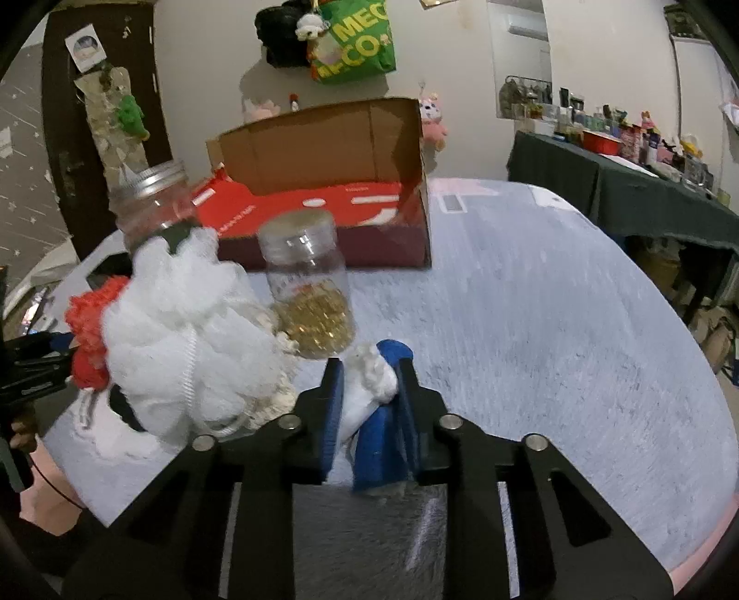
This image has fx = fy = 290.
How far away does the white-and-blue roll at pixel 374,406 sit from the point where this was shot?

0.11 meters

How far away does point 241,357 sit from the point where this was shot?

0.11 meters

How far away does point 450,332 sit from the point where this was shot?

0.17 meters

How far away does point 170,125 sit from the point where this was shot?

1.15 meters

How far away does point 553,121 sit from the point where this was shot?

0.88 meters

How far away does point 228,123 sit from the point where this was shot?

1.16 meters

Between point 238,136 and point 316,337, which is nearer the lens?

point 316,337

